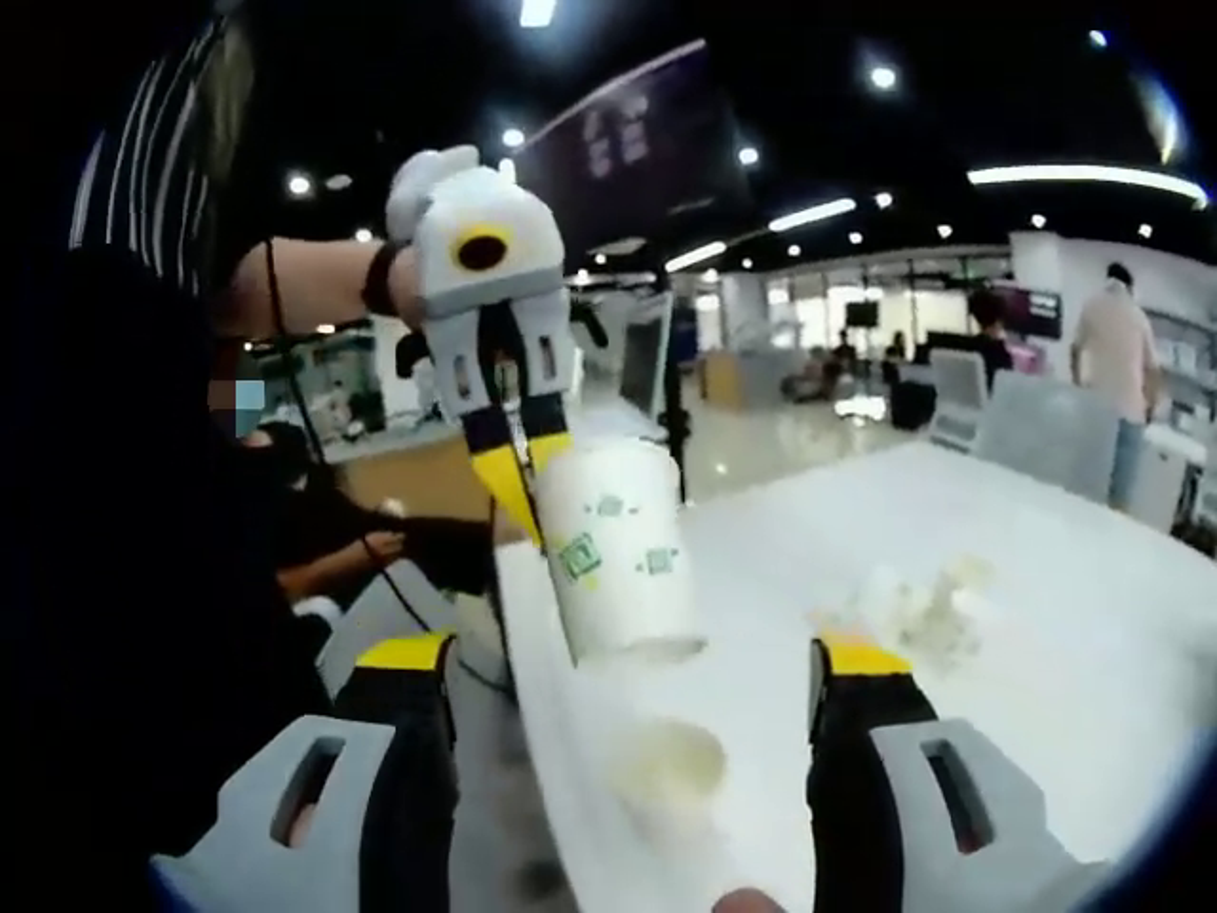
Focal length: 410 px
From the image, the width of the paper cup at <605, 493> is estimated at 2 in.
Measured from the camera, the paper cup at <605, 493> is 6 in away.
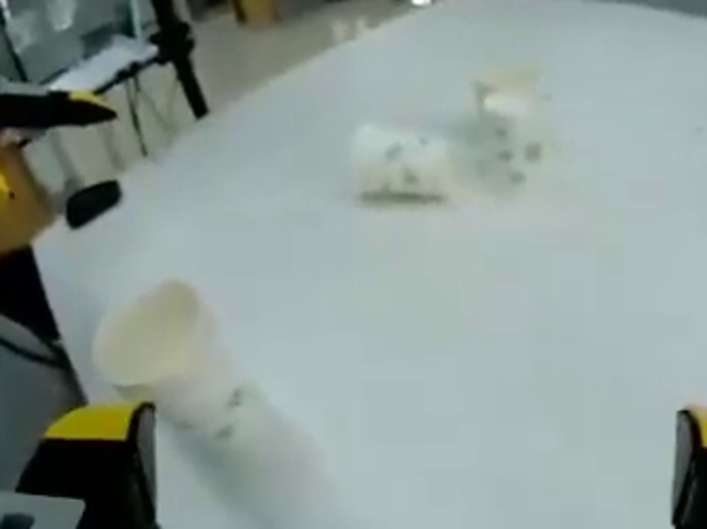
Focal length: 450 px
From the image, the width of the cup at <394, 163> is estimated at 2 in.
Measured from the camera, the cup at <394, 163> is 15 in away.
